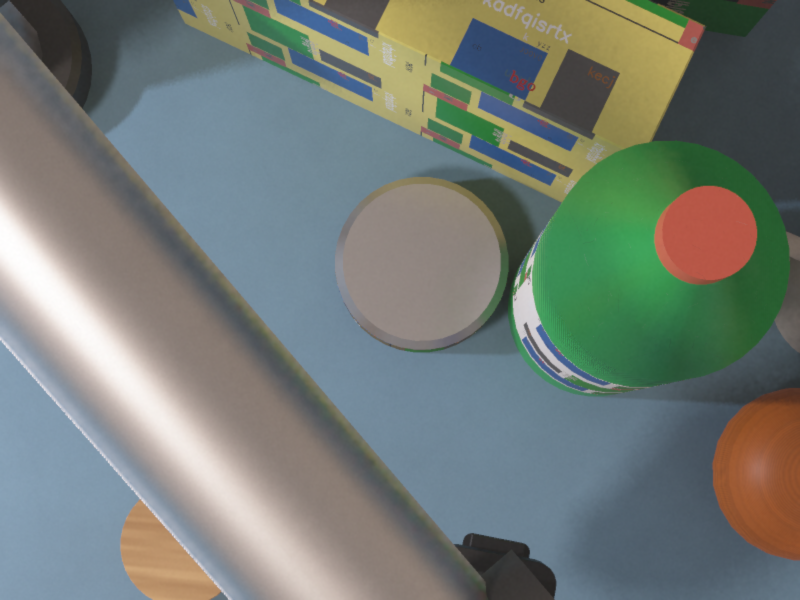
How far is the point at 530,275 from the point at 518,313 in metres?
0.081

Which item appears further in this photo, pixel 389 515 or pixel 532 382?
pixel 532 382

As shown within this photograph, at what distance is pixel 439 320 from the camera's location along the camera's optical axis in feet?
2.593

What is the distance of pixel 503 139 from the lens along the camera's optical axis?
746 millimetres

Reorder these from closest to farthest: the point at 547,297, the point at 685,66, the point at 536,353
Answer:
the point at 547,297 → the point at 685,66 → the point at 536,353

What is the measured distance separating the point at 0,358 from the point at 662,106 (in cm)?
36.6

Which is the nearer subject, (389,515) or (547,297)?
(389,515)

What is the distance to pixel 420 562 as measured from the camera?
403 millimetres

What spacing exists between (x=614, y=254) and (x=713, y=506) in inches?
11.71

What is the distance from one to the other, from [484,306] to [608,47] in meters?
0.174

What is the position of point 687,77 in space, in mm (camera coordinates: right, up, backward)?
(147, 114, -836)

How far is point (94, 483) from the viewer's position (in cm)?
81.9

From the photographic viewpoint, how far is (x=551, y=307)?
0.615 meters

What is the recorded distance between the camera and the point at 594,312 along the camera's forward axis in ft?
1.892

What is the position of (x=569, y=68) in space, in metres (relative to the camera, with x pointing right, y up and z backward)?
(0.068, 0.093, -0.658)

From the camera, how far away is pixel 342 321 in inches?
32.50

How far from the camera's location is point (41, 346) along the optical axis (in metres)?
0.388

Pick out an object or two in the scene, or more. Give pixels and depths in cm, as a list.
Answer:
- can (421, 264): 79.3 cm
